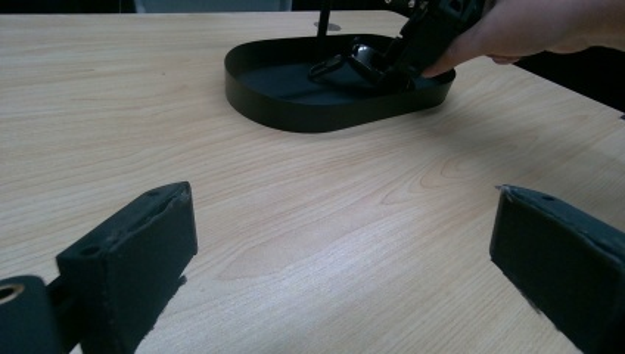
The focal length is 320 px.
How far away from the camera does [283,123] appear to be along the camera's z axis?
290 mm

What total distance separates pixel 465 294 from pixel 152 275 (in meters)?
0.184

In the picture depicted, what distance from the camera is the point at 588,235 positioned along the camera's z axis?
2.50 inches

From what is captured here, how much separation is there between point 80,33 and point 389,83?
1.252 ft

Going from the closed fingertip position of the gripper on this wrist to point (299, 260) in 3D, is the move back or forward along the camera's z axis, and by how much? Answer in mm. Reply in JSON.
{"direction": "forward", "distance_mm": 81}

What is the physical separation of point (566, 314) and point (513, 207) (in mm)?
26

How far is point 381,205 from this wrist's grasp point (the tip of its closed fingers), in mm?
134

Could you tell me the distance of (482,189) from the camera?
27.5 centimetres

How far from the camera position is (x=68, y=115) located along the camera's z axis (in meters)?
0.266

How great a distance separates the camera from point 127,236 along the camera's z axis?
6.2 centimetres

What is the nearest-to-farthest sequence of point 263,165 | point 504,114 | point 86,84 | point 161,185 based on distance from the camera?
point 161,185, point 263,165, point 86,84, point 504,114

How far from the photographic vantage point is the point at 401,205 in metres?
0.244

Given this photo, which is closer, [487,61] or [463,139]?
[463,139]

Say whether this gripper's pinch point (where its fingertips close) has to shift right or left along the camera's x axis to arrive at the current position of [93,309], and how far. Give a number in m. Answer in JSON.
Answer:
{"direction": "left", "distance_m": 0.049}

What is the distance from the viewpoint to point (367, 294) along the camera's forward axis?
184 mm

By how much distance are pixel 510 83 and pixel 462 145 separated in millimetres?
249

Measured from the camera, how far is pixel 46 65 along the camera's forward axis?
0.322m

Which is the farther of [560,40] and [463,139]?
[463,139]

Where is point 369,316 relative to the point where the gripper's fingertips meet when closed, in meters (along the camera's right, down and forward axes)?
(0.021, 0.068, 0.060)

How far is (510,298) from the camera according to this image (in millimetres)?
194

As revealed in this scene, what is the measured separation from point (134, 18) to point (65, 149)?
12.40 inches

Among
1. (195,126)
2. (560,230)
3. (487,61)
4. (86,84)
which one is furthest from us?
(487,61)

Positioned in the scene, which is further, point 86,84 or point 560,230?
point 86,84

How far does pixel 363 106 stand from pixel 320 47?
0.141 metres

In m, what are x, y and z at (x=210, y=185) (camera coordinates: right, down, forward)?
(-0.074, 0.006, 0.231)

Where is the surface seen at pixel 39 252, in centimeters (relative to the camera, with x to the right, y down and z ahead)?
(-14.9, 4.1, 17.2)

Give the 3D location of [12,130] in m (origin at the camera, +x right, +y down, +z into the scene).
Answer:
(-0.229, -0.036, 0.242)
